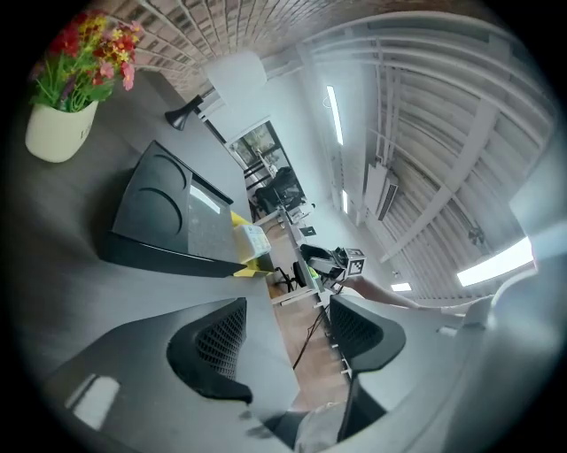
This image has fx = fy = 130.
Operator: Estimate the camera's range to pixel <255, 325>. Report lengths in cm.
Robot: About 31.0 cm from the camera.
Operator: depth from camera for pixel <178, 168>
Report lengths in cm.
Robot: Approximately 20.7 cm.
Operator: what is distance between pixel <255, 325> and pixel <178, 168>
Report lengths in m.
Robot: 0.413 m or so.
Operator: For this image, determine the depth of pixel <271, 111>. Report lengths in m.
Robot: It's 2.538 m away.
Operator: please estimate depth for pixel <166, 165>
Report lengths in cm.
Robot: Depth: 17.9 cm.
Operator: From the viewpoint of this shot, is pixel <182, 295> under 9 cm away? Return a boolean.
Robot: False
